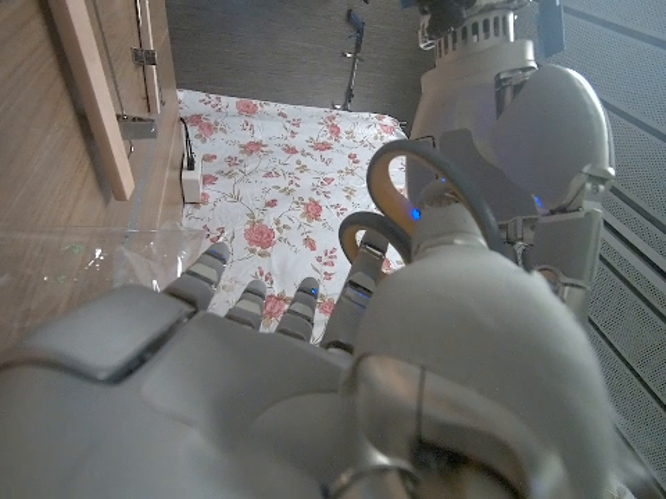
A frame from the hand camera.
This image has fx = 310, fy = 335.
The camera depth at the surface at [262, 266] is 29.1 inches.
The surface at [294, 96] sits 81.6 inches from the camera.
The distance from the camera to the surface at [650, 318] is 45.4 inches.
The surface at [211, 43] sits 69.5 inches from the camera.
Comparing how far the surface at [254, 71] and the surface at [271, 171] are from the camera, the nearer is the surface at [271, 171].
In camera coordinates, the surface at [590, 114] has a depth of 5.2 inches.
Straight-line distance, the surface at [211, 43] to the surface at [262, 266]: 63.6 inches.
distance from the surface at [650, 318] to the surface at [271, 171] is roughly 55.5 inches
